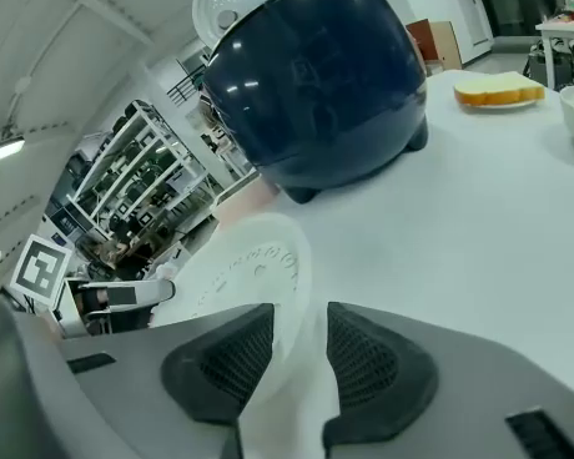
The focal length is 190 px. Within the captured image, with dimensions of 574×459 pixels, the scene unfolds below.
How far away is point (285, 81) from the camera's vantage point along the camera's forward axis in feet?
0.45

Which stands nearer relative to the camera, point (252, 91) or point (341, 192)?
point (252, 91)

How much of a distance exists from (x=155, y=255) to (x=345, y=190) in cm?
316.2

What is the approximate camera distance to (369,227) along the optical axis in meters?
0.18

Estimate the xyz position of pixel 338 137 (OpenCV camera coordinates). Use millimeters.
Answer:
(49, -88, 164)

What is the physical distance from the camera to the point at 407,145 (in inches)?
8.16

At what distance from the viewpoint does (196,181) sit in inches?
92.92

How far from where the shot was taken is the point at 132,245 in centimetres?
221.8

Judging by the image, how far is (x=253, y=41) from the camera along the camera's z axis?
11.5 cm

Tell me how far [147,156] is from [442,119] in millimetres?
3185

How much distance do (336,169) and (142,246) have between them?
3228mm

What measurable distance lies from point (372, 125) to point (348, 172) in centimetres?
6.0

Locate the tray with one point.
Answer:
(241, 267)

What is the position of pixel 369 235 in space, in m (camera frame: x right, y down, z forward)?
(0.079, 0.006, 0.171)

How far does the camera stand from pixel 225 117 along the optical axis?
0.641 ft

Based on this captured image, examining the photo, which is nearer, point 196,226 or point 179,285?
point 179,285

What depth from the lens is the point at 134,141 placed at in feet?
7.00

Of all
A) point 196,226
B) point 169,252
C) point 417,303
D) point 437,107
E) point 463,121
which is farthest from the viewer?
point 196,226
